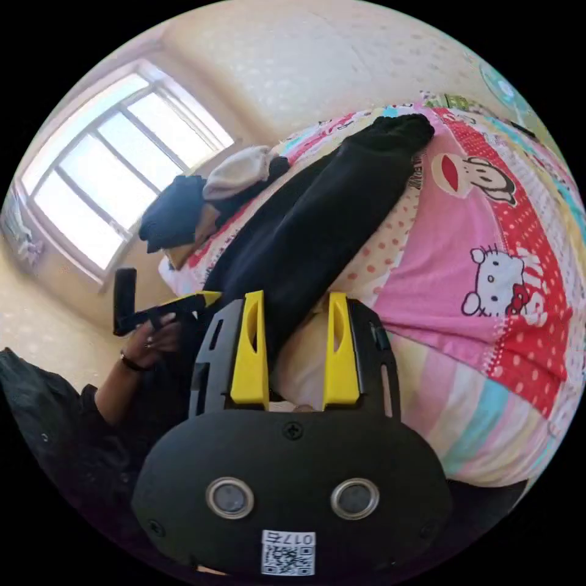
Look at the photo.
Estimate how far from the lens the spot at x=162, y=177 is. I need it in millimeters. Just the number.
1081
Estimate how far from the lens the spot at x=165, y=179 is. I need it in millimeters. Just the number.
1107
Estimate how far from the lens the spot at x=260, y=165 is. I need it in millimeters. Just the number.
466
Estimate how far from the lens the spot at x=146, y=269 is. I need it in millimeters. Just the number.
1162
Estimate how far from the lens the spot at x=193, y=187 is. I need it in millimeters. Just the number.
462
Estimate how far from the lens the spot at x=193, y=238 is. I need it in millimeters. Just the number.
513
